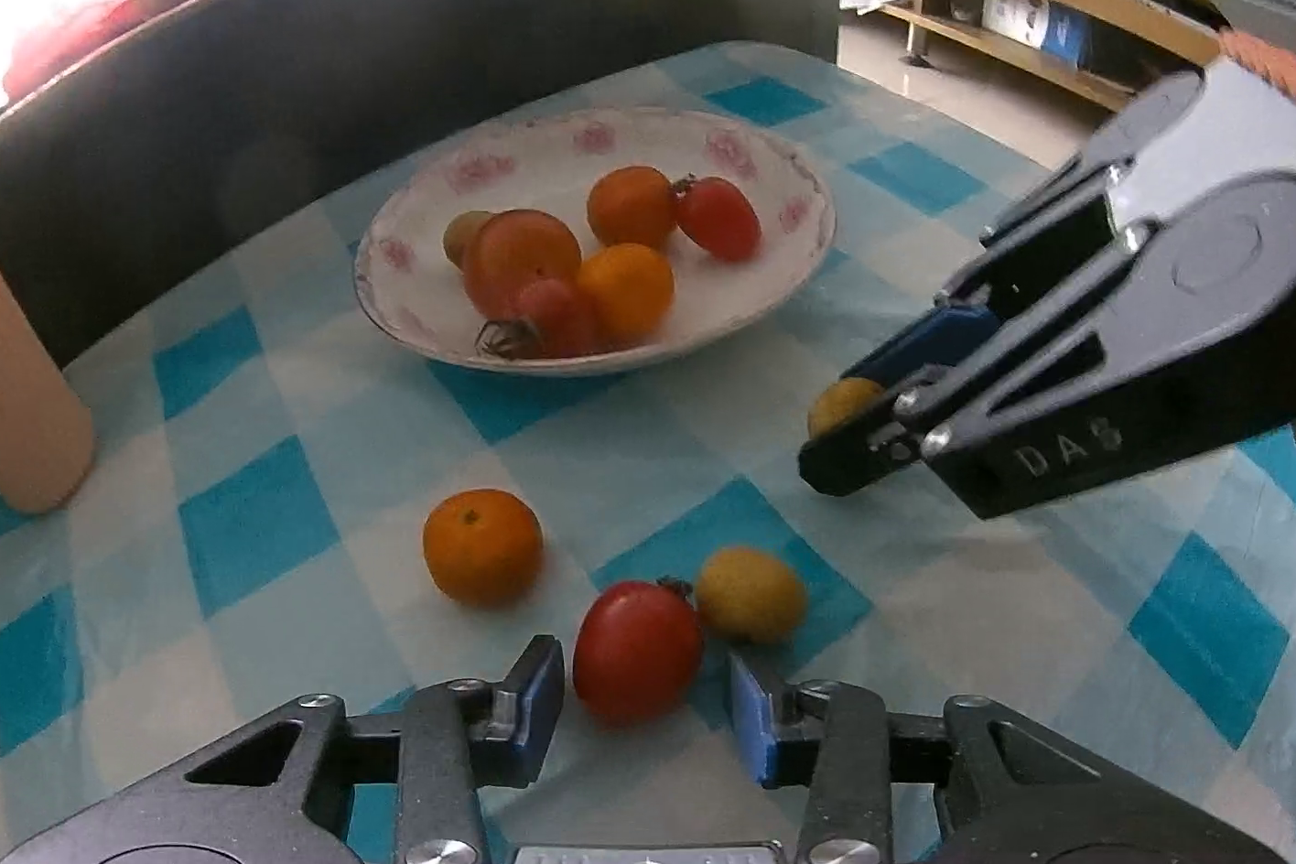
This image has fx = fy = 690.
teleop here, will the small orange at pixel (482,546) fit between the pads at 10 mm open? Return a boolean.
false
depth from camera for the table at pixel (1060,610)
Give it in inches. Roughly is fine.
6 in
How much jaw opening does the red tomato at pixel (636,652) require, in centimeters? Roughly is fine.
3 cm
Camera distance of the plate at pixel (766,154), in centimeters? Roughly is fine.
25 cm
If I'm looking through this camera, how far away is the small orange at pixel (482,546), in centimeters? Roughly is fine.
16 cm
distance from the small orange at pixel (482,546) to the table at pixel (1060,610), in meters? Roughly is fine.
0.16 m
